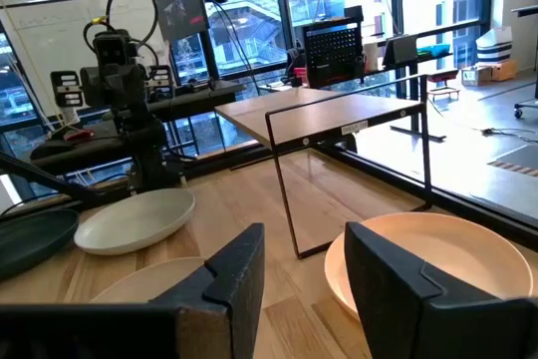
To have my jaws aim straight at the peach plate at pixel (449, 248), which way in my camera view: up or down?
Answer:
Down in the wrist-cam view.
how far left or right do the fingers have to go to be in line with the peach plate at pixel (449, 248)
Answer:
Around 0.183 m to the right.
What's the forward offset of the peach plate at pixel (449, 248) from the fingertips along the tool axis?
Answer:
Looks like 0.214 m.
